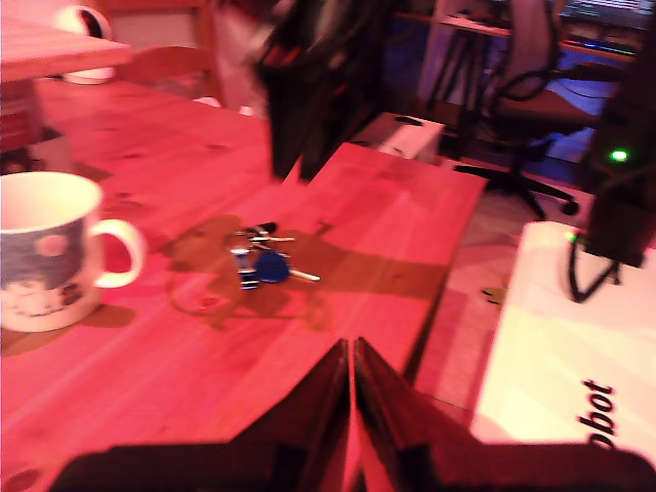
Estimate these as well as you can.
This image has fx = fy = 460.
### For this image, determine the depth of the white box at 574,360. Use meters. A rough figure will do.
0.32 meters

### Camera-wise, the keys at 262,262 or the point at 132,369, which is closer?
the point at 132,369

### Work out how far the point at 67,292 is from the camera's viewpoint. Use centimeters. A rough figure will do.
31 centimeters

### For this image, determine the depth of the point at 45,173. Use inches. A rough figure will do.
13 inches

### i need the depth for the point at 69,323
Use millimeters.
322 millimeters

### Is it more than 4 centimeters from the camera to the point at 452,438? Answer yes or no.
yes

